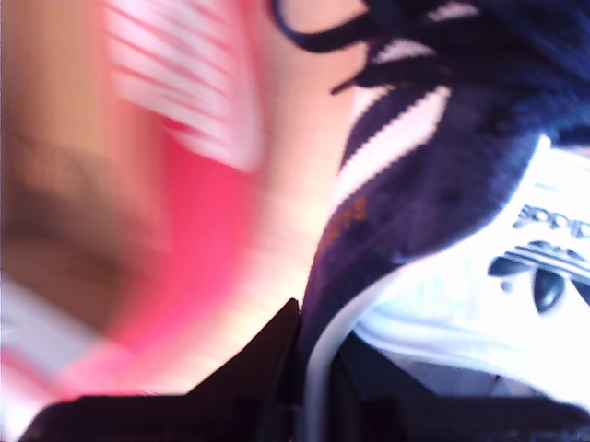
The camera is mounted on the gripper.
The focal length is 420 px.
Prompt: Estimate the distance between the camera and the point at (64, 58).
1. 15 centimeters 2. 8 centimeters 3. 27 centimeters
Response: 3. 27 centimeters

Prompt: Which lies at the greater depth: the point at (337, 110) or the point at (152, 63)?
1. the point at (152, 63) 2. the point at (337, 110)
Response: 1. the point at (152, 63)

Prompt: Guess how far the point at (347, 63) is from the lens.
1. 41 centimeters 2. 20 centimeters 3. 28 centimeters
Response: 2. 20 centimeters

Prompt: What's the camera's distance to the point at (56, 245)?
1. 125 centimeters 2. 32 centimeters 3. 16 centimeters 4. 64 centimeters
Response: 2. 32 centimeters

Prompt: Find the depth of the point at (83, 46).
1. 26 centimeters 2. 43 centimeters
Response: 1. 26 centimeters

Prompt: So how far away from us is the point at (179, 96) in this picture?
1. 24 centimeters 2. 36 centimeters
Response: 1. 24 centimeters

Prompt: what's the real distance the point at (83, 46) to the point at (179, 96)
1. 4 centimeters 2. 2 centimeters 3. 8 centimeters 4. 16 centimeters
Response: 3. 8 centimeters

